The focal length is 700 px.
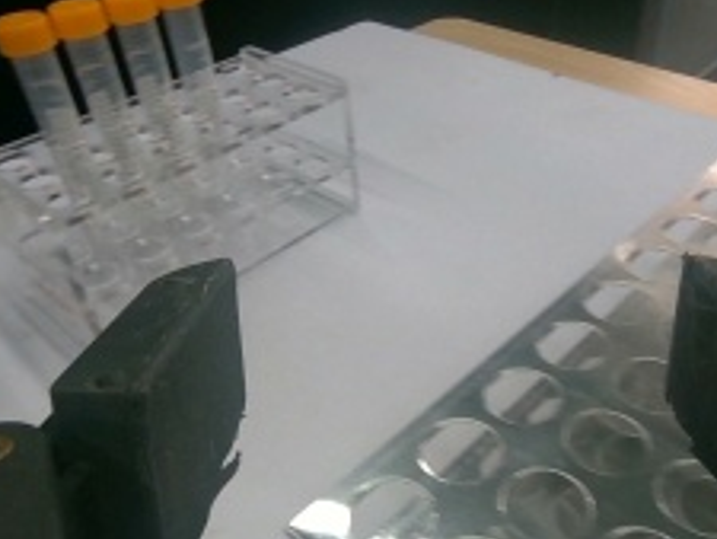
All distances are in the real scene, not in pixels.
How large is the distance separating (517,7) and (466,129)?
106.0 cm

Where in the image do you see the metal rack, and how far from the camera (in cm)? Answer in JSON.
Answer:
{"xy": [626, 457], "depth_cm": 15.1}

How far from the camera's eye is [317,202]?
387mm

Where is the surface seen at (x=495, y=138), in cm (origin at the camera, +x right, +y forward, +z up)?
(8.7, 43.6, 8.2)

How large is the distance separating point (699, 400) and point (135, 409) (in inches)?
2.96

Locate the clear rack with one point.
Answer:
(195, 170)

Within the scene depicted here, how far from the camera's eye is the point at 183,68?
34.3 cm

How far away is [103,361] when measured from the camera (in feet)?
0.252

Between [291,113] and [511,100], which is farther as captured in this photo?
[511,100]

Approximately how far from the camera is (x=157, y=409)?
74 millimetres

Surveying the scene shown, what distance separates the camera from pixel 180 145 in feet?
1.021

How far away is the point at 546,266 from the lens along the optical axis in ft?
1.076

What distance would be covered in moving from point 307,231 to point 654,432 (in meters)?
0.237

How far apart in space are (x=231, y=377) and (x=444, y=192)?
30.4 centimetres

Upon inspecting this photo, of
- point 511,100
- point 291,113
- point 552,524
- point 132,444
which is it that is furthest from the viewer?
point 511,100

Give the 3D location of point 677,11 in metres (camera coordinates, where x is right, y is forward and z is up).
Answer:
(0.736, 1.580, 0.595)

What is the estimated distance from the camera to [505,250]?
0.342 meters

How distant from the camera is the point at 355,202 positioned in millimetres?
375

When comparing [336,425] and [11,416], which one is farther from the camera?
[11,416]
